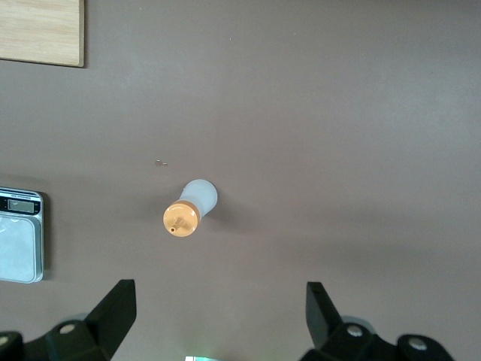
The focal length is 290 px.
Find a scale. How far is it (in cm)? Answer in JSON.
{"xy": [19, 235], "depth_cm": 59.1}
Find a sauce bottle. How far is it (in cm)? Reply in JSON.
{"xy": [190, 207], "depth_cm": 43.7}
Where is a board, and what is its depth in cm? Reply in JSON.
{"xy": [42, 31], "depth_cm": 53.5}
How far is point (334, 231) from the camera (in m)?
0.597
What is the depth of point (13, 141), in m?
0.593
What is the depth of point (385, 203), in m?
0.581
